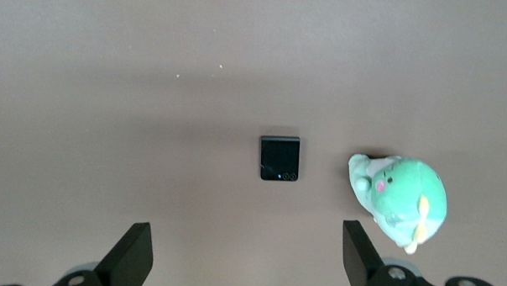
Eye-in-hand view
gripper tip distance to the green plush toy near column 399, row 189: 34 centimetres
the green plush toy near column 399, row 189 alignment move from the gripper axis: 19 centimetres right, 8 centimetres down
